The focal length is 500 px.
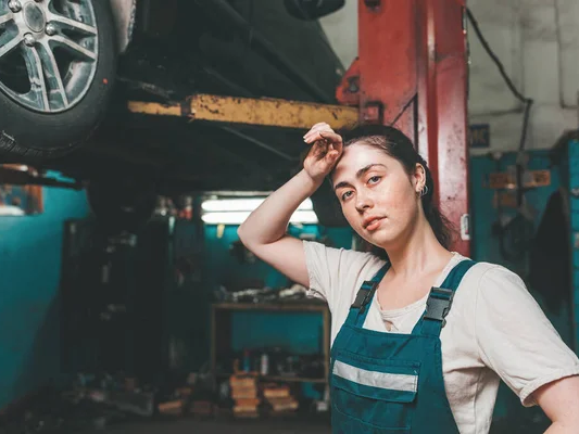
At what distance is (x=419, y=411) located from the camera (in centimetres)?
111

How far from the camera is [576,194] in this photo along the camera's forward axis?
4307 mm

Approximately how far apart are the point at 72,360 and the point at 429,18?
556cm

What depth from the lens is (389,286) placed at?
4.55 ft

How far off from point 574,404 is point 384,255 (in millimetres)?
709

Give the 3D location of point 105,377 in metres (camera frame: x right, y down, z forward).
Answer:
(-2.05, 1.79, 5.61)

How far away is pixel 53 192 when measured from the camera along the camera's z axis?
232 inches

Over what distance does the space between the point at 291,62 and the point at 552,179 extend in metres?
3.19

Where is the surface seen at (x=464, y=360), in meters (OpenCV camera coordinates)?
(0.39, 0.32, 1.09)

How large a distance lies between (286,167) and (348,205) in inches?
96.9

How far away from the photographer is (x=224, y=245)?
633 centimetres

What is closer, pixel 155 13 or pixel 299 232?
pixel 155 13

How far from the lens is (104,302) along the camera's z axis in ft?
19.1

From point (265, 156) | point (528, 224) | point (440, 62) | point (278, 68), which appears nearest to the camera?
point (440, 62)

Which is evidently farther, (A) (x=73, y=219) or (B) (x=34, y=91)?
(A) (x=73, y=219)

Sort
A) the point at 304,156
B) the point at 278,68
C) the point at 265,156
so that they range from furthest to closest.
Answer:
the point at 265,156, the point at 278,68, the point at 304,156

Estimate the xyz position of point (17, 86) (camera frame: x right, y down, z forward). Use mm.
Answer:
(-1016, -490, 1886)

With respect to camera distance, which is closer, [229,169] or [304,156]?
[304,156]

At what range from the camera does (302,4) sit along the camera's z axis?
2380 mm

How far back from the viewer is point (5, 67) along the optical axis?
6.06 feet

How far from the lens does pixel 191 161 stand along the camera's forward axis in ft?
12.5

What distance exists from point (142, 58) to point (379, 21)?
1.04m

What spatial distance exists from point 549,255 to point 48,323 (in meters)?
5.48
